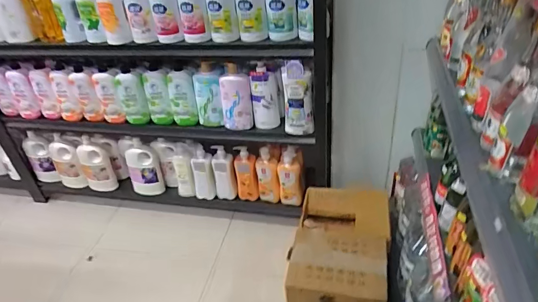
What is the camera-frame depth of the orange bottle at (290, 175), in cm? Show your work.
Edges: (288, 145), (293, 206)
Real size across the view ≈ 23.6 cm
Size in pixels = √((293 − 288)² + (206 − 145)²) = 61 px
Focal length ≈ 380 px
Depth = focal length × real size ÷ size in pixels = 380 × 23.6 ÷ 61 = 147.0 cm
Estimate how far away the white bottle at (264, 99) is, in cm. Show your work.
Edges: (261, 61), (268, 129)
Real size across the view ≈ 23.9 cm
Size in pixels = √((268 − 261)² + (129 − 61)²) = 68 px
Depth = focal length × real size ÷ size in pixels = 380 × 23.9 ÷ 68 = 133.6 cm
